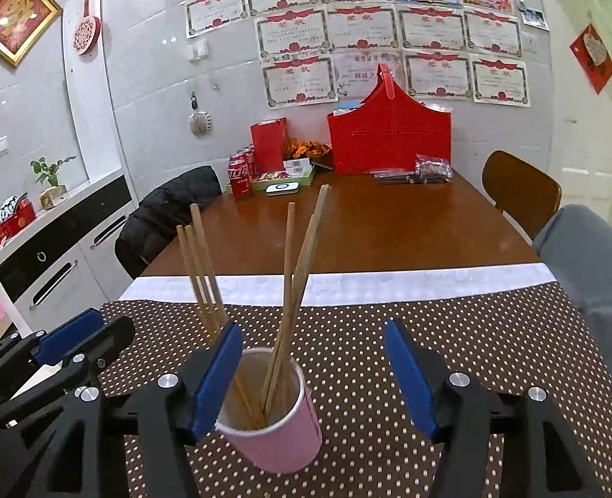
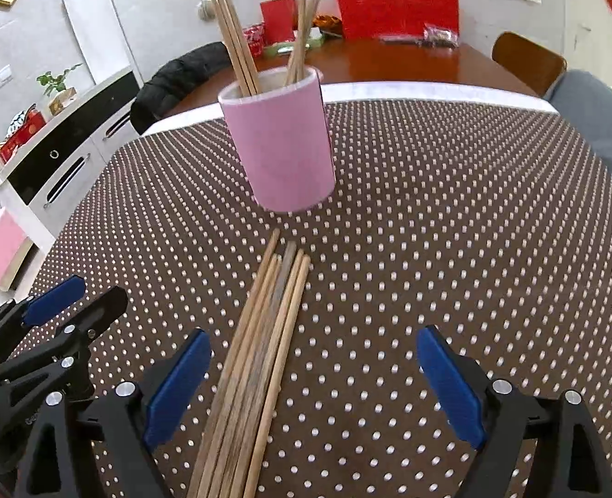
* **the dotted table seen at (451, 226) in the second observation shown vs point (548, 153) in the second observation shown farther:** point (548, 153) in the second observation shown
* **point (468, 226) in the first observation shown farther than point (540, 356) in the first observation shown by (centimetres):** 29
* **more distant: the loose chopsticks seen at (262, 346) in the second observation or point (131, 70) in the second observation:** point (131, 70) in the second observation
